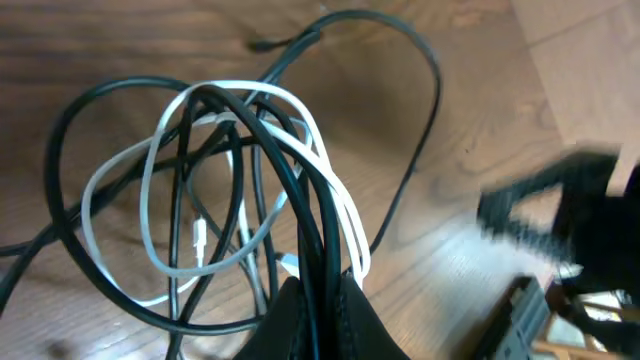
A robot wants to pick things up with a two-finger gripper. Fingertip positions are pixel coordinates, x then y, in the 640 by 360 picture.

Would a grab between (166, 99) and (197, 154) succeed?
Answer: No

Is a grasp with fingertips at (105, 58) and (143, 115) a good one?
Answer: Yes

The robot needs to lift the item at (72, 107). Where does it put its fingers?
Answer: [[80, 76], [113, 116]]

